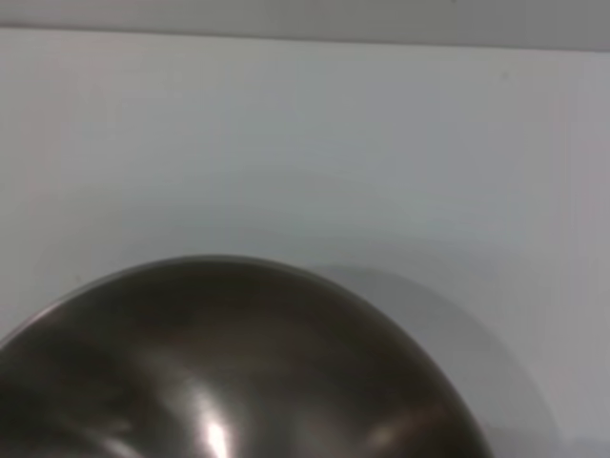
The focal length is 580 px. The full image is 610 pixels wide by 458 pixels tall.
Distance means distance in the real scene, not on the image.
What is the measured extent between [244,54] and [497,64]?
152mm

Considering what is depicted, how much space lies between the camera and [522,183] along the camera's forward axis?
0.955 ft

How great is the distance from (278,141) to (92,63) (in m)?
0.149

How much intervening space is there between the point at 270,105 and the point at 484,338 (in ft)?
0.587

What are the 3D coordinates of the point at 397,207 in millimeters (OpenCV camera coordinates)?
(44, -12, 296)

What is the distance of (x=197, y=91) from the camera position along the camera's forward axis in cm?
35.6

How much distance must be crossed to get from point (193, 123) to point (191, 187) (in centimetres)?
4.5

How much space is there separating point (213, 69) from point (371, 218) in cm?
14.8

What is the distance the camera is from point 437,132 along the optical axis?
31.3cm

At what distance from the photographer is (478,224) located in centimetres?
28.5

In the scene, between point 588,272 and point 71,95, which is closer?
point 588,272

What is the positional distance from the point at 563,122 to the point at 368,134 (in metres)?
0.101

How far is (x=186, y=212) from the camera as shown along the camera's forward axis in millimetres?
315

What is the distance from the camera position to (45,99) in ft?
1.228

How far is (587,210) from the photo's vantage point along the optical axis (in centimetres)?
28.0

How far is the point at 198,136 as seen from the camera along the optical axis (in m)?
0.339

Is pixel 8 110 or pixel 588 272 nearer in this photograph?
pixel 588 272

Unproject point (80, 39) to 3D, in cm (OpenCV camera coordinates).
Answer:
(-15.6, -12.9, 39.4)

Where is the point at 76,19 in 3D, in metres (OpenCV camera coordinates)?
(-0.160, -0.144, 0.397)

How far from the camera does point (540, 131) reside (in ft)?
0.997
